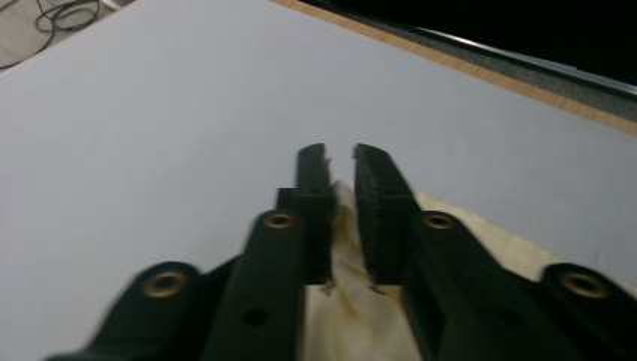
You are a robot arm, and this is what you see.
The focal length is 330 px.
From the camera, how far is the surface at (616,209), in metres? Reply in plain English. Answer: The surface at (616,209) lies at roughly 0.156 metres from the camera.
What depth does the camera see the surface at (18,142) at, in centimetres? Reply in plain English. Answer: The surface at (18,142) has a depth from the camera of 19.1 centimetres.
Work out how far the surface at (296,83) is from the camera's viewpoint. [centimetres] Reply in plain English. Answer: The estimated depth of the surface at (296,83) from the camera is 21.2 centimetres.
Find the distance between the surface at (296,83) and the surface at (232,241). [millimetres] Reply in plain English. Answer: As the crow flies, the surface at (296,83) to the surface at (232,241) is 112 millimetres.
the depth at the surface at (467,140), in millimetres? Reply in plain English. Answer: The distance between the lens and the surface at (467,140) is 183 millimetres.
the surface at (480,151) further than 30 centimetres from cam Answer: No.
